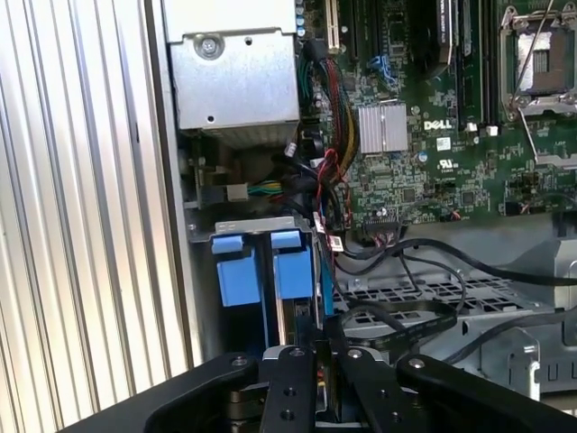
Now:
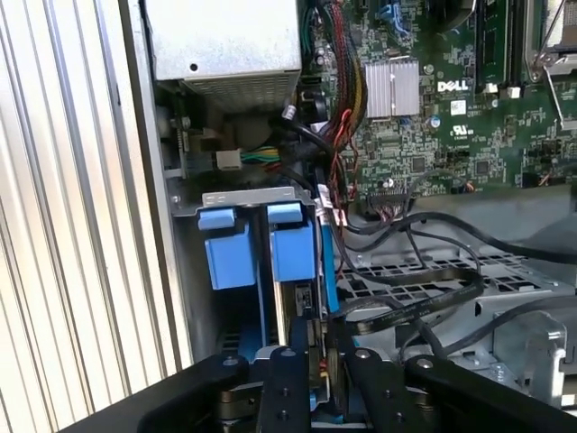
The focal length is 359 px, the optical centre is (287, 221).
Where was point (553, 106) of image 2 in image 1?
[528, 143]
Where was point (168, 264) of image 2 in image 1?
[185, 285]
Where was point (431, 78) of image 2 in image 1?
[418, 118]
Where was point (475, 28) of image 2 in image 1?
[456, 75]
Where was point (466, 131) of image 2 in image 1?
[452, 164]
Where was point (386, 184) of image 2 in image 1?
[379, 213]
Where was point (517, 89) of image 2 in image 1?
[495, 128]
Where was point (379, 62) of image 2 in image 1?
[370, 105]
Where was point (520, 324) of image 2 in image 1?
[502, 340]
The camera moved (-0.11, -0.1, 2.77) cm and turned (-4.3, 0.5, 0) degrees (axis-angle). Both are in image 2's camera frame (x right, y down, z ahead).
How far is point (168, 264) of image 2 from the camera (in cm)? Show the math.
Same point in image 1: (185, 285)
Lens distortion: small
With the camera's turn undone = (185, 285) rotated by (4.3, -0.5, 0) degrees = (183, 258)
Shift in x = 183 - 168 = 15 px
Pixels from centre = 183 - 287 = -104 px
Depth = (focal length * move right - pixels from centre * move ahead) / shift = (359 * (-0.11) - (-104) * 2.77) / 15 = (-39.49 - (-288.08)) / 15 = 248.59 / 15 = 16.6 cm
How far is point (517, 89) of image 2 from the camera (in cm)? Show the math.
Same point in image 1: (495, 128)
Lens distortion: small
With the camera's turn undone = (495, 128) rotated by (4.3, -0.5, 0) degrees = (495, 99)
Shift in x = 495 - 517 = -22 px
Pixels from centre = 495 - 287 = 208 px
Depth = (focal length * move right - pixels from centre * move ahead) / shift = (359 * (-0.11) - 208 * 2.77) / (-22) = (-39.49 - 576.16) / (-22) = -615.65 / (-22) = 28.0 cm
